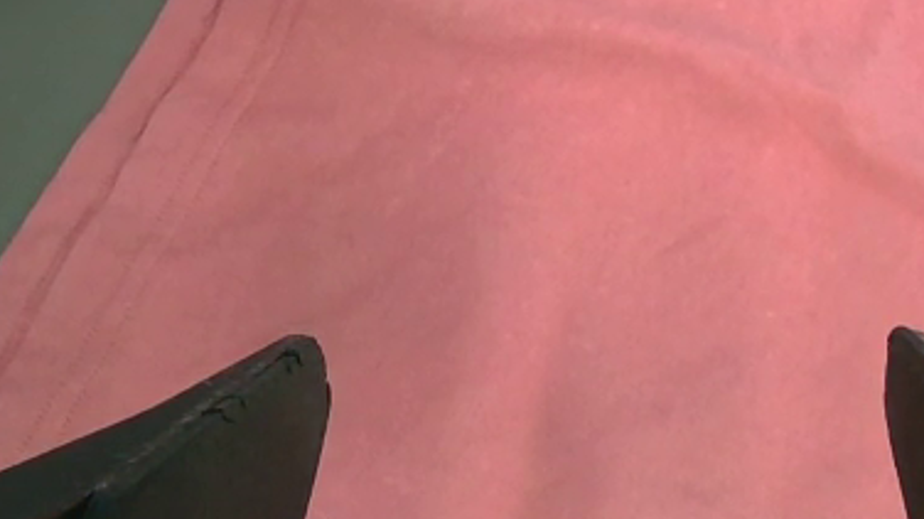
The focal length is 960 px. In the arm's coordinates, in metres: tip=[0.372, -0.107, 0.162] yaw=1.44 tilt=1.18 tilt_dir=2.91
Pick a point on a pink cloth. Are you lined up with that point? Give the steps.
Pink cloth: pixel (711, 11)
Where the gripper would land if it went straight down: (496, 434)
Offset right in the image: about 0.068 m
Offset up in the image: about 0.142 m
Image right, in the arm's axes = (cos(yaw), sin(yaw)) = (cos(1.44), sin(1.44)) = (0.130, 0.991)
Image up, in the arm's axes = (-sin(yaw), cos(yaw)) = (-0.991, 0.130)
Move = offset right * image right + offset up * image up = 0.068 * (0.130, 0.991) + 0.142 * (-0.991, 0.130) = (-0.132, 0.086) m
Goal = tip + move = (0.372, -0.107) + (-0.132, 0.086) = (0.240, -0.021) m
Length of the move = sqrt((-0.132)^2 + 0.086^2) = 0.158 m
Lined up (within 0.02 m)? 0.158 >= 0.02, so no
